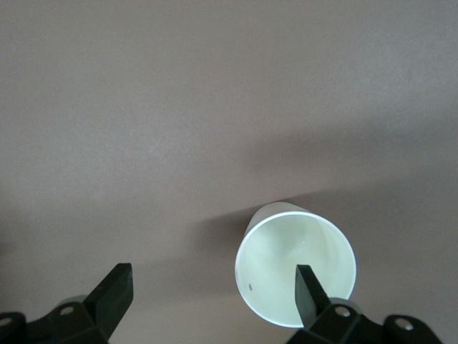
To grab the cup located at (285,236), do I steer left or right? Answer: Pretty sure it's right.
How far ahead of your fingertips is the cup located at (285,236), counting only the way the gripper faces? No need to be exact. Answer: Approx. 0.09 meters.
